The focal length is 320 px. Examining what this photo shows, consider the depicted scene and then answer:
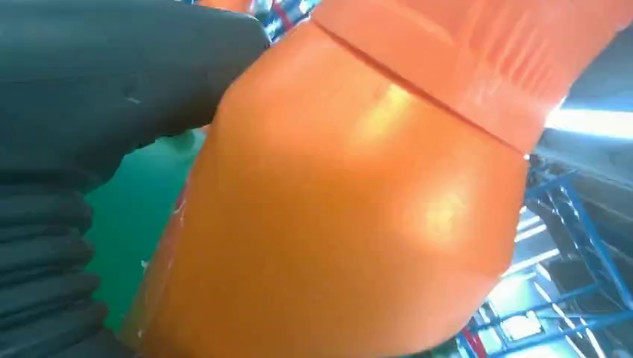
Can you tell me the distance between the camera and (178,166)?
58.7 cm

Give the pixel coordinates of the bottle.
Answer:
[336, 209]
